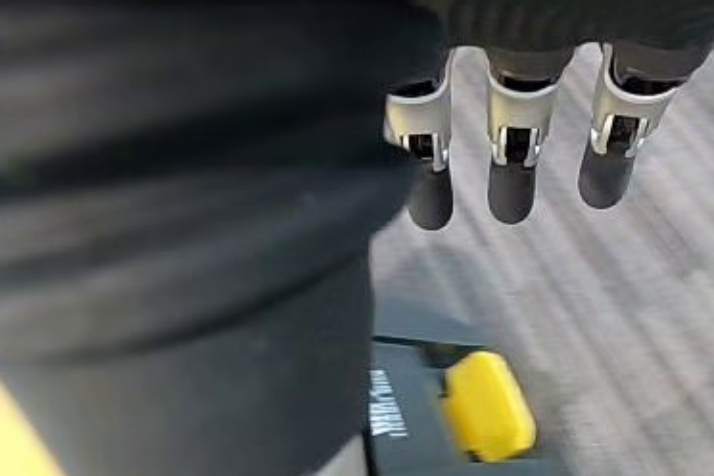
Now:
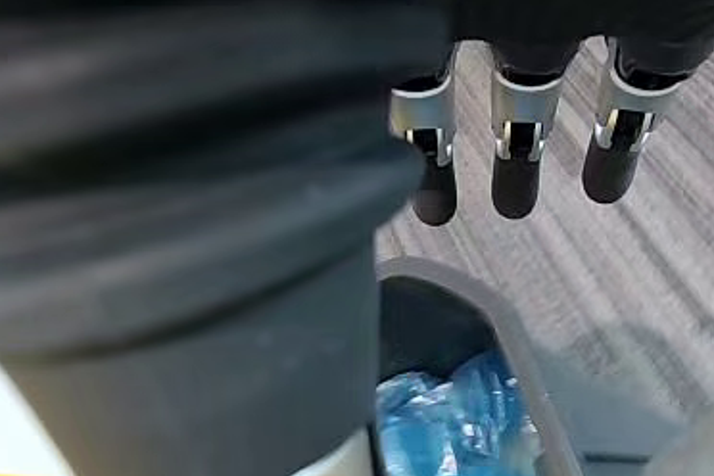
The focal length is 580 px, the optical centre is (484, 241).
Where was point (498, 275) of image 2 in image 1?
hidden
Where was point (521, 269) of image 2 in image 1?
hidden
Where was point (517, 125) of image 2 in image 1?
on the gripper
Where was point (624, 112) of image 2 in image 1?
on the gripper
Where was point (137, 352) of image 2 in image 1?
on the gripper
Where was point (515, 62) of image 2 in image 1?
on the gripper
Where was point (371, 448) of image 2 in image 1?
on the gripper
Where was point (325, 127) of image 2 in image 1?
on the gripper
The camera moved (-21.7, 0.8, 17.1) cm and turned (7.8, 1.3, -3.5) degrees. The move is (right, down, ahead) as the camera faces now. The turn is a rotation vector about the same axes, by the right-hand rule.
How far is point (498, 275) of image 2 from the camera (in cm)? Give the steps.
In image 1: hidden, so can't triangulate
Estimated depth ≈ 69.7 cm
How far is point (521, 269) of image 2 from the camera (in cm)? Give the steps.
In image 1: hidden, so can't triangulate
Estimated depth ≈ 68.3 cm
